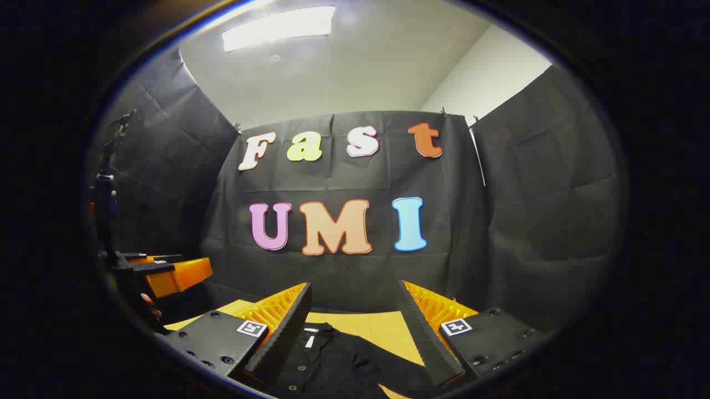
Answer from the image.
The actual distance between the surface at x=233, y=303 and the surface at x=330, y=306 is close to 0.555 m.
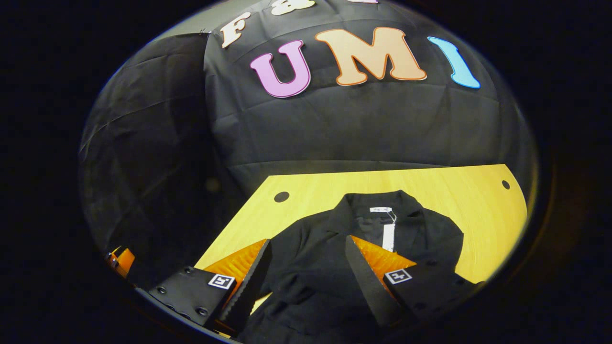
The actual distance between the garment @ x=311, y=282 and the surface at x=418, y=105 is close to 0.684 m.
